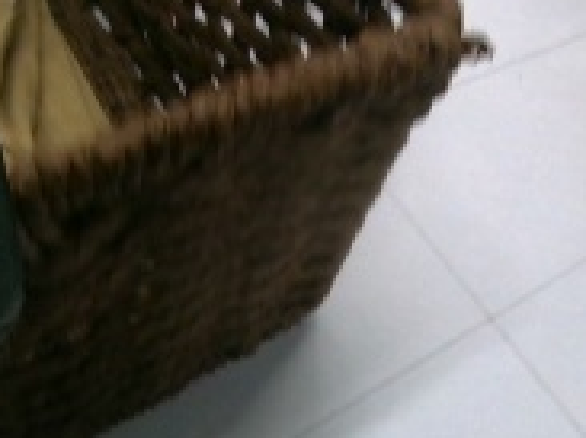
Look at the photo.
Tell me the distance between the camera and the surface at (529, 151). [cm] Reply in plain English. -> Relative to the camera, the surface at (529, 151) sits at a depth of 28.1 cm.
Which of the surface at (62, 196) or the dark brown woven wicker basket seen at (270, 187) is the shorter distance from the camera? Reply in plain English. -> Of the surface at (62, 196) and the dark brown woven wicker basket seen at (270, 187), nearest the camera position is the surface at (62, 196).
What distance separates the surface at (289, 250) from the camera, in cm? Reply in plain English. -> The camera is separated from the surface at (289, 250) by 16.8 cm.
